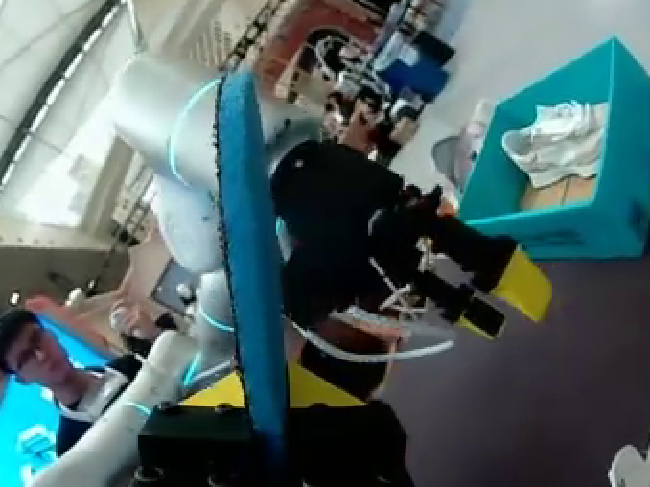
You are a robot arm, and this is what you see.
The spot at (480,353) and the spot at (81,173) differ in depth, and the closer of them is the spot at (480,353).
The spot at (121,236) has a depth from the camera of 7.32 m.
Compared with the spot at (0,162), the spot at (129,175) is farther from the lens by 1.74 m.
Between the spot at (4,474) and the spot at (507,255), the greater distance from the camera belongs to the spot at (4,474).
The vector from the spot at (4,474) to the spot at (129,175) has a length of 7.14 m.
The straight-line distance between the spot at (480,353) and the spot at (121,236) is 7.92 m.
